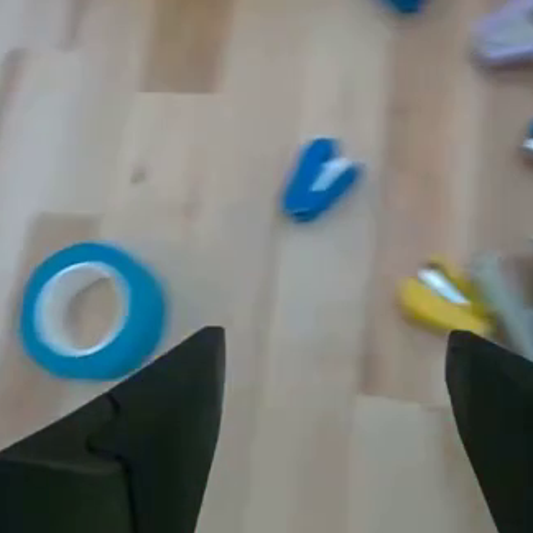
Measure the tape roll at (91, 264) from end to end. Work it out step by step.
Real span ≈ 6.4 cm
Endpoints: (22, 311), (165, 311)
Span in pixels = 165 - 22 = 143 px
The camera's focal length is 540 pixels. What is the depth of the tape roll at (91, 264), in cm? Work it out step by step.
Depth = focal length · real span / span in pixels = 540 · 6.4 / 143 = 24.2 cm
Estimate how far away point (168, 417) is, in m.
0.071
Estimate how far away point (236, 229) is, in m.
0.263
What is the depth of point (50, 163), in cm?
28.9
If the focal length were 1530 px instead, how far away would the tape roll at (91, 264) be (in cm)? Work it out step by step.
Depth = focal length · real span / span in pixels = 1530 · 6.4 / 143 = 68.5 cm
